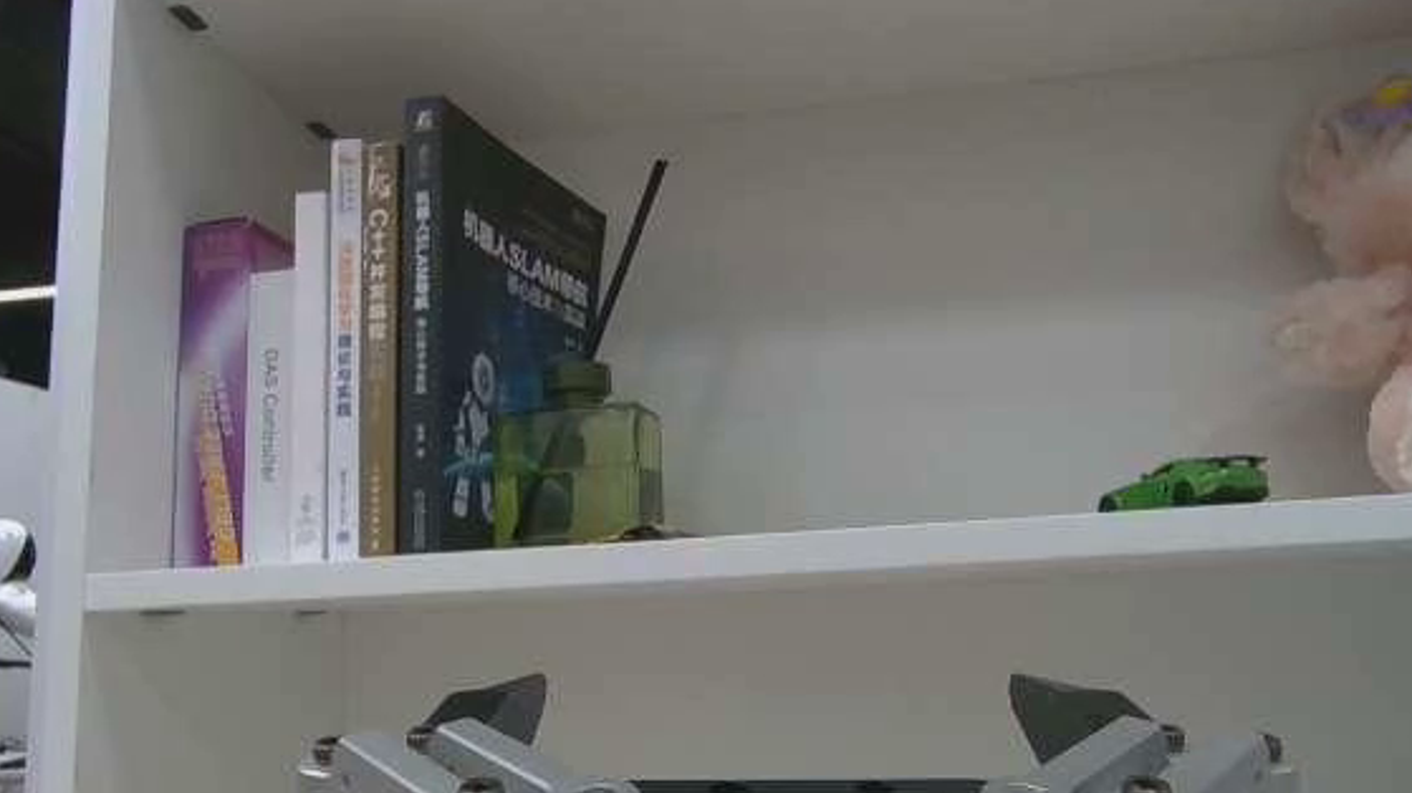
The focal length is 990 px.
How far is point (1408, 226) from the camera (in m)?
0.544
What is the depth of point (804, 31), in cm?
61.5
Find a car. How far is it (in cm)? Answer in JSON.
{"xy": [1185, 481], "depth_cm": 42.2}
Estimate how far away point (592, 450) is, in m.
0.564
